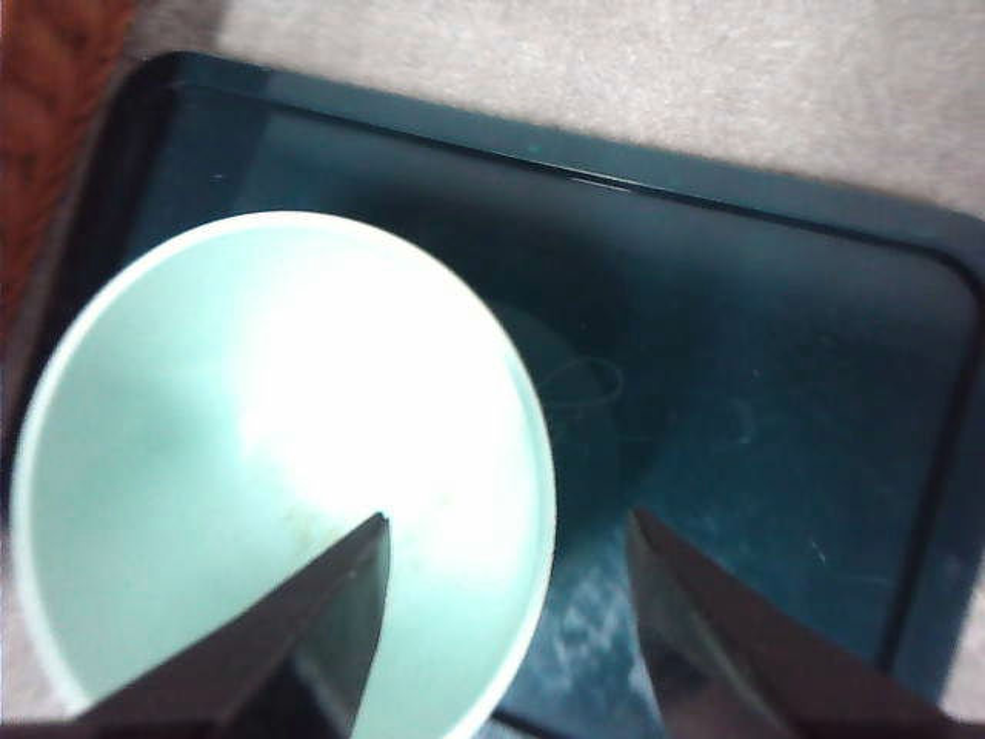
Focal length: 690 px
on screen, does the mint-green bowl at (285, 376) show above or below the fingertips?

Above.

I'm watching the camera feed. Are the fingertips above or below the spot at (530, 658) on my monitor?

Above.

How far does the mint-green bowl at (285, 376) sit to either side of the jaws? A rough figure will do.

0.06 m left.

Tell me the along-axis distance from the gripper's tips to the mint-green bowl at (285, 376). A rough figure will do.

Approximately 0.07 m.

